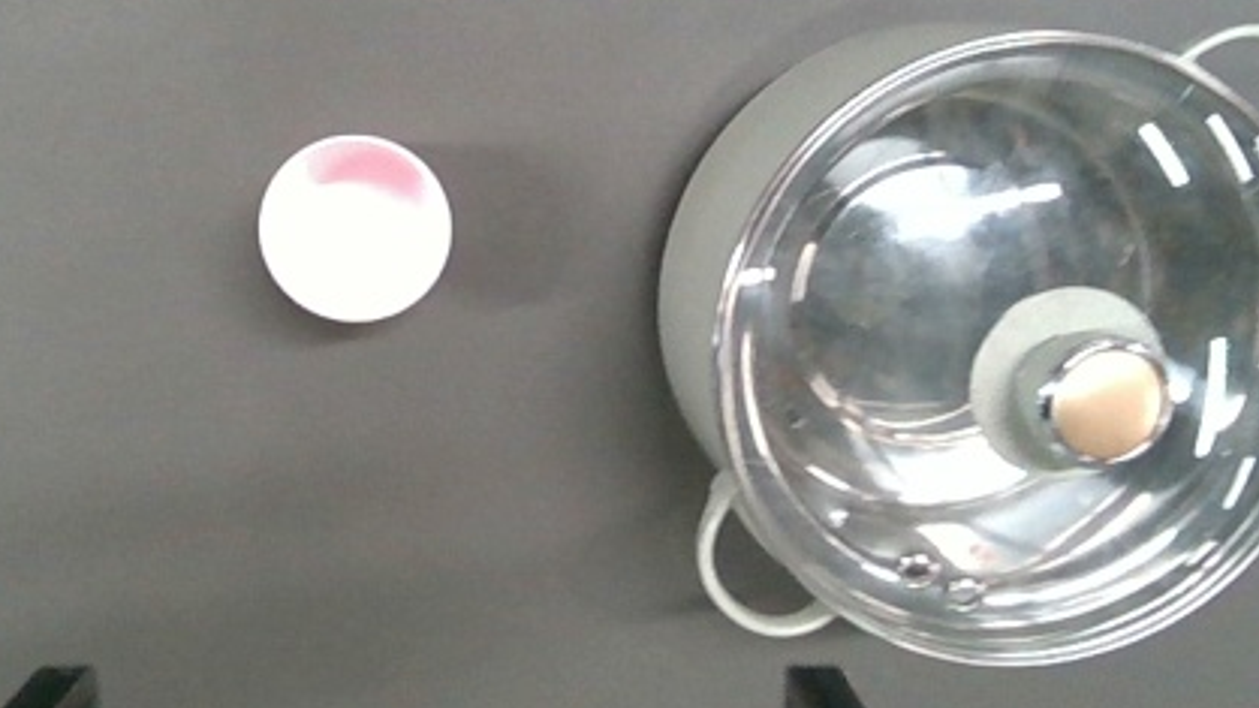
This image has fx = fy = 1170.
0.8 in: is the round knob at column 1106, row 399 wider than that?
Yes
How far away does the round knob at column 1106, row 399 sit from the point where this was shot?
15.1 in
